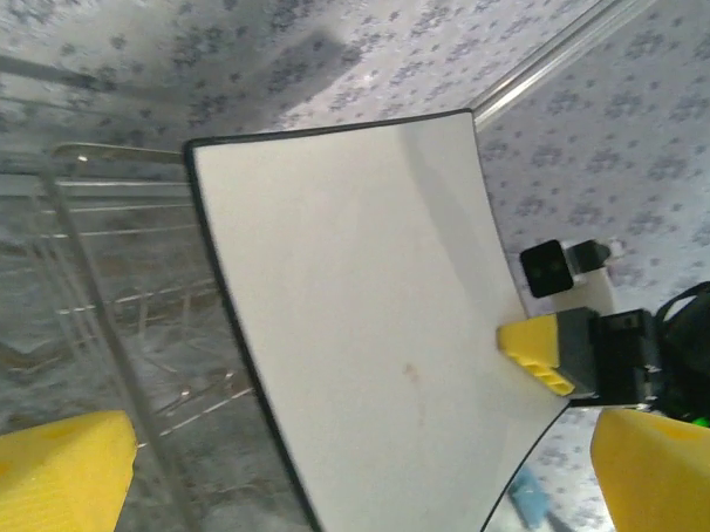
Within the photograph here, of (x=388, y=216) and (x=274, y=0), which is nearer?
(x=388, y=216)

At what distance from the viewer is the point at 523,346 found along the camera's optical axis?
0.289 metres

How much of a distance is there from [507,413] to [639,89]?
63.6cm

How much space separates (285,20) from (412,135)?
21.8cm

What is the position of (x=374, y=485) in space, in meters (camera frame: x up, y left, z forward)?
(-0.091, -0.008, 0.190)

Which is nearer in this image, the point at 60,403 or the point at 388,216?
the point at 388,216

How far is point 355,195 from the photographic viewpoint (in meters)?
0.213

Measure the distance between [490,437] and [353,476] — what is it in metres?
0.112

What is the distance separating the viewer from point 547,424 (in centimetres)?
29.7

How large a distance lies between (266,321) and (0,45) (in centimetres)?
28.1

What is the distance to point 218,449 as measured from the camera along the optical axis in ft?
1.279

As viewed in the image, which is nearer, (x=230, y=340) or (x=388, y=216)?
(x=388, y=216)

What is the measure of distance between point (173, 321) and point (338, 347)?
0.281 m

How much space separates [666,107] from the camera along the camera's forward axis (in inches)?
26.37

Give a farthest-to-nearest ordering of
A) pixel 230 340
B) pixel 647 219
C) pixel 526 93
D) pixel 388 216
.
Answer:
pixel 526 93 > pixel 647 219 > pixel 230 340 > pixel 388 216

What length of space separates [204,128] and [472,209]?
315 mm

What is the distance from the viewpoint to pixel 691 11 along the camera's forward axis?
0.642 metres

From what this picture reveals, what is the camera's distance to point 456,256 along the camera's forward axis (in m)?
0.276

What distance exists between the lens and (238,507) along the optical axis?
0.377 meters

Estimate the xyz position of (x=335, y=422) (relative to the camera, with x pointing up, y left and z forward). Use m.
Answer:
(-0.061, 0.008, 0.180)

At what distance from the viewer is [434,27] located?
520mm

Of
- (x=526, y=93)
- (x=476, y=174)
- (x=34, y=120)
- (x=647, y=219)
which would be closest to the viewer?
(x=476, y=174)

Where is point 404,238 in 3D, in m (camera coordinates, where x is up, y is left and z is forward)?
(0.014, -0.026, 0.242)
